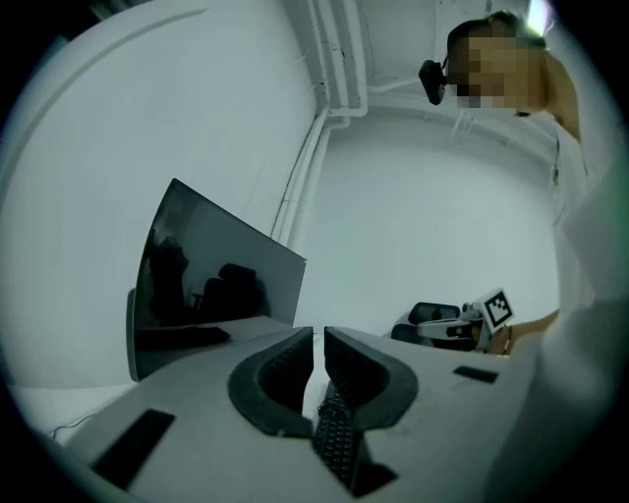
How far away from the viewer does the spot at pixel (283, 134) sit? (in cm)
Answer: Around 78.4 cm.
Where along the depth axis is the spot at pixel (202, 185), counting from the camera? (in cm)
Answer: Maybe 41.6 cm.
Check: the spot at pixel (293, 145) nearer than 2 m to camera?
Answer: Yes
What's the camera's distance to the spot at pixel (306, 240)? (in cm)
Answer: 123.4 cm.
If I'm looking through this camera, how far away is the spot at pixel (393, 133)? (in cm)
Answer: Roughly 140.8 cm from the viewpoint.
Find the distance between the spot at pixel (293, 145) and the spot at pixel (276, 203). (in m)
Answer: 0.475 m or so.
